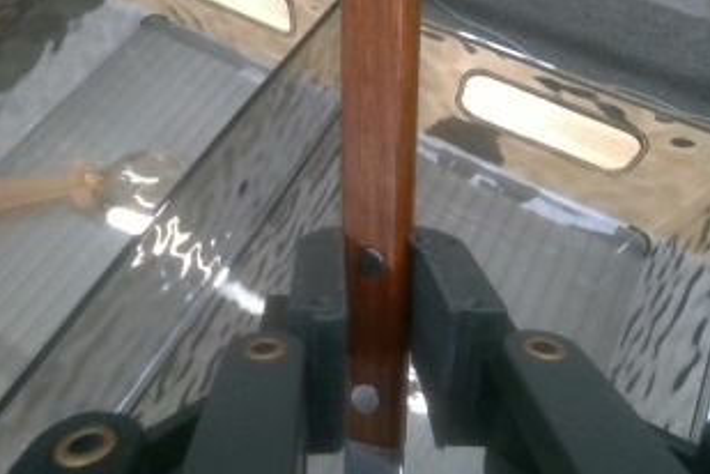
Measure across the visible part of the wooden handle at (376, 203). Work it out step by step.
Actual span ≈ 1.2 cm
Endpoints: (343, 203), (412, 203)
Span in the image = 412 - 343 = 69 px
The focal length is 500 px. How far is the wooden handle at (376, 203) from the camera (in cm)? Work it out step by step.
Depth = focal length × actual span / span in the image = 500 × 1.2 / 69 = 8.7 cm
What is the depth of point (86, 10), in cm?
31.2
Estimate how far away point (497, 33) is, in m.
1.298
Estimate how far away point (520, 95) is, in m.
0.226
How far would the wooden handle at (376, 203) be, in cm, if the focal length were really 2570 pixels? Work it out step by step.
Depth = focal length × actual span / span in the image = 2570 × 1.2 / 69 = 44.7 cm
